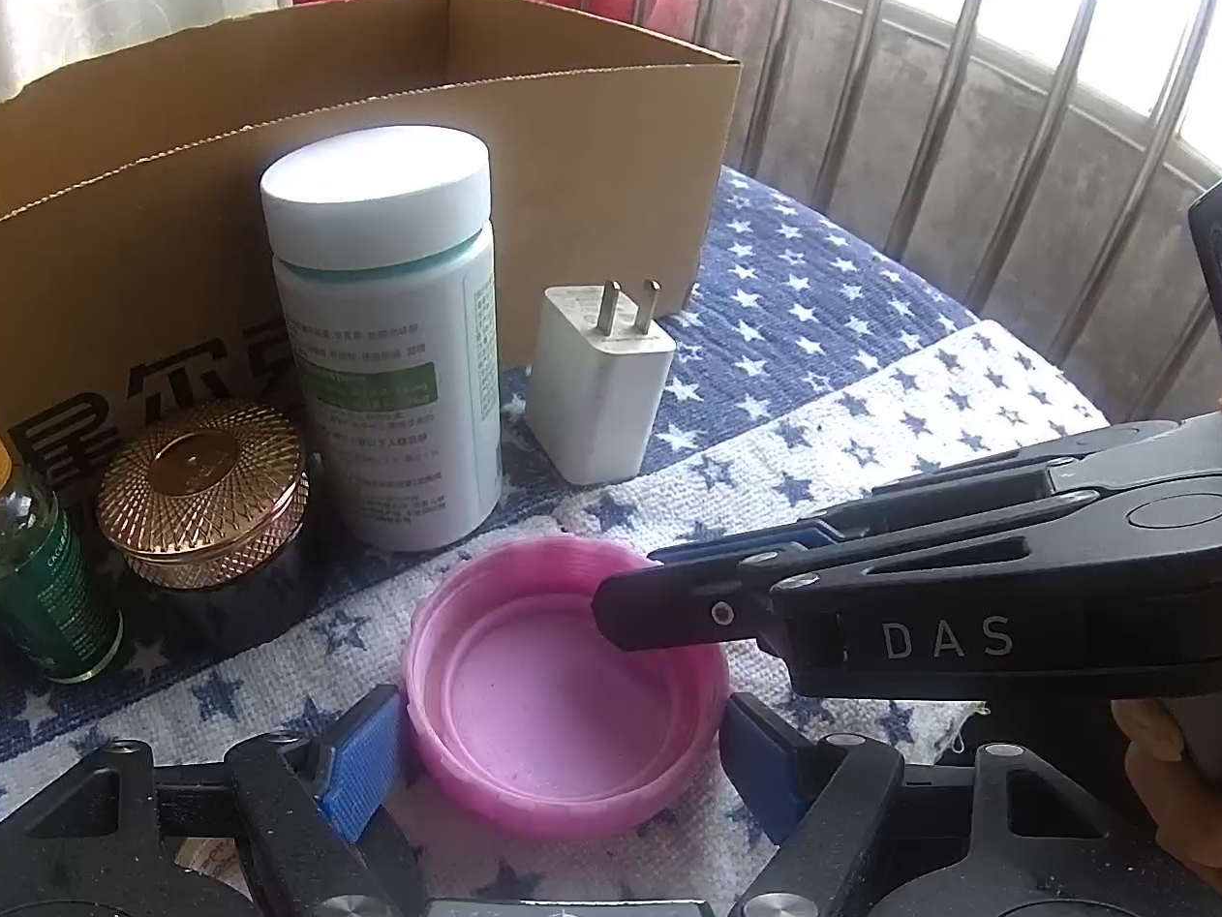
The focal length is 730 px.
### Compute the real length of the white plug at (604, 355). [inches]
around 2.3 inches

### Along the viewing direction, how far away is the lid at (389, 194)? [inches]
around 4.8 inches

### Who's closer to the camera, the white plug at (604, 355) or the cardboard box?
the cardboard box

